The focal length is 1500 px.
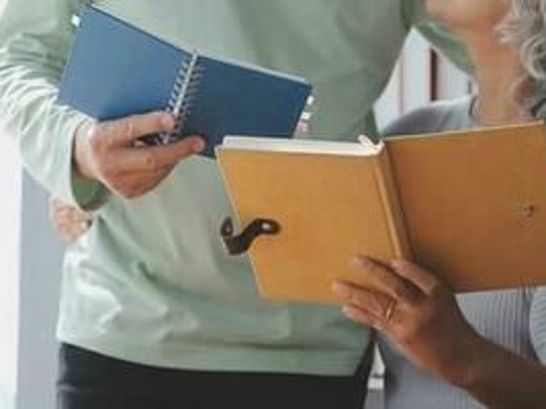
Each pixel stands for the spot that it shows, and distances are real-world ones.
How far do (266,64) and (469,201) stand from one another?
479 mm

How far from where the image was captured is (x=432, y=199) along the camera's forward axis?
3.92 feet

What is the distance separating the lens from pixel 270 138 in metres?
1.25

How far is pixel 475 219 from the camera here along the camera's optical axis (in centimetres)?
121

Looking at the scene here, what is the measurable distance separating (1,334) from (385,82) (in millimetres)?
838

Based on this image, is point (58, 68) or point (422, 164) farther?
point (58, 68)

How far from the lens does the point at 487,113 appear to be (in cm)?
168

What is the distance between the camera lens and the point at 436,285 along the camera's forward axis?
1209 mm

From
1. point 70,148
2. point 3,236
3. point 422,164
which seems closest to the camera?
point 422,164

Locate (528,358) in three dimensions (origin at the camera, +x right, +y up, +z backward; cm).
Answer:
(25, -15, -143)

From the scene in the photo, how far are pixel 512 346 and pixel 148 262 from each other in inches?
15.4

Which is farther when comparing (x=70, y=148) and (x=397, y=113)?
(x=397, y=113)

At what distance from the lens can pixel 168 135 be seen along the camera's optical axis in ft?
4.19

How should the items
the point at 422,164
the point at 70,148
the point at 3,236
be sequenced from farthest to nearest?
the point at 3,236 → the point at 70,148 → the point at 422,164

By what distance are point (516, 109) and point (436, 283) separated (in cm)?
48

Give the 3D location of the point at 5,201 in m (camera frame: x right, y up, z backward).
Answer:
(-0.40, 0.00, -2.28)

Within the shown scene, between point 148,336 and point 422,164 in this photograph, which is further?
point 148,336

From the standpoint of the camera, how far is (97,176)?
1.37 meters

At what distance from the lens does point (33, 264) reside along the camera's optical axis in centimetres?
245

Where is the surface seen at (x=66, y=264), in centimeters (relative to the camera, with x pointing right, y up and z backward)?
(-23, -7, -171)

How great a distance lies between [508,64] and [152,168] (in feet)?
1.74

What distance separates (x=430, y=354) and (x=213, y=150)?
257 millimetres

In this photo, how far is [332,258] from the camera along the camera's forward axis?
1227mm
